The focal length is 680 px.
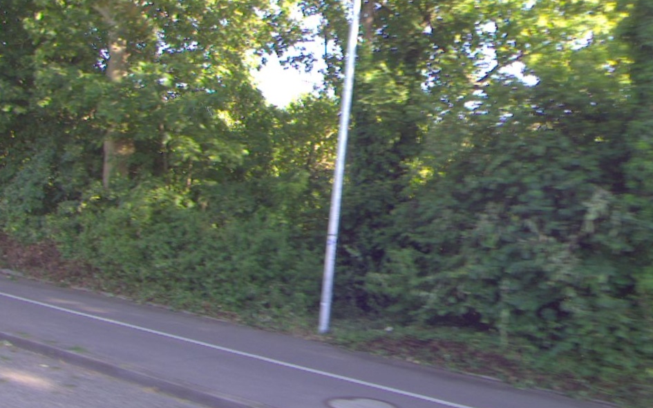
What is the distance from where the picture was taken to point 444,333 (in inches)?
365

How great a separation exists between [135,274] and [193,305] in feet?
5.79

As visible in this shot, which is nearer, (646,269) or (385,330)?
(646,269)

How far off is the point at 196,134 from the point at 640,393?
402 inches

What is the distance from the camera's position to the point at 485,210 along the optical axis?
9.61 m

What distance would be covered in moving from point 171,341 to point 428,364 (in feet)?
11.6

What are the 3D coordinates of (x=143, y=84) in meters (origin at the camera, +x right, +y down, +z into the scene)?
(-3.41, -2.15, 13.88)

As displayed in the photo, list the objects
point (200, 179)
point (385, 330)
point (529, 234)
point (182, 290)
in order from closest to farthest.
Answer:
point (529, 234) → point (385, 330) → point (182, 290) → point (200, 179)

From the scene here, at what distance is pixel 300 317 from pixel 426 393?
13.7ft

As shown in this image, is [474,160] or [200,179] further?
[200,179]

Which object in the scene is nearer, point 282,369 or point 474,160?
point 282,369

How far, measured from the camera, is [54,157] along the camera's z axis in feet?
58.7

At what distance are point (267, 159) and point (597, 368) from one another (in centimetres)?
1323

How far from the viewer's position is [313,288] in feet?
37.9

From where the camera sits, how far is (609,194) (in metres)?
9.70

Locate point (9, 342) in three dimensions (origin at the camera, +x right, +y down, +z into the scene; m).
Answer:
(-3.92, 1.70, 9.03)

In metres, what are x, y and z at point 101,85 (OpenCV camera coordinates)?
(-4.39, -2.21, 14.62)

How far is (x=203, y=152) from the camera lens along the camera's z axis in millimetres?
15266

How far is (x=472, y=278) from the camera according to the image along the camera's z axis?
882cm

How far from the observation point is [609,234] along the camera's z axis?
8056 millimetres

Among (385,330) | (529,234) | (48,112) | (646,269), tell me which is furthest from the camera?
(48,112)

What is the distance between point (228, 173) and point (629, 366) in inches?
436

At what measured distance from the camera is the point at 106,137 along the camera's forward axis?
15.3 meters
